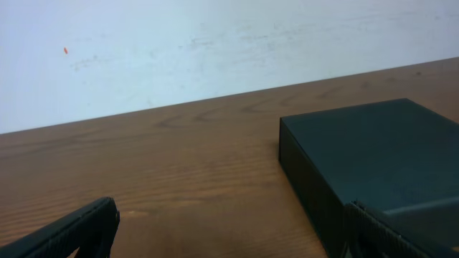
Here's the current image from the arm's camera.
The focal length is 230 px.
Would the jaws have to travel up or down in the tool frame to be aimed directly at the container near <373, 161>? Down
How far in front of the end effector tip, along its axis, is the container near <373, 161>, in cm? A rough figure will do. Around 13 cm
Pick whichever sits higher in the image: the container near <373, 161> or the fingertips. The container near <373, 161>
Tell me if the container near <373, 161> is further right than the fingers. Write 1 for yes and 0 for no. 1
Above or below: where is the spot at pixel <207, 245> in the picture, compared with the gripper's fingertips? Below
